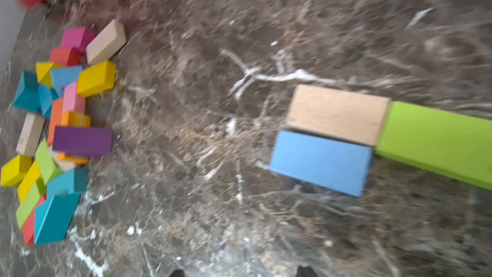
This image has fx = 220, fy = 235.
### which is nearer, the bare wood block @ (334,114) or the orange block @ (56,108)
The bare wood block

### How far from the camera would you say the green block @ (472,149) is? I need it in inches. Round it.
5 inches

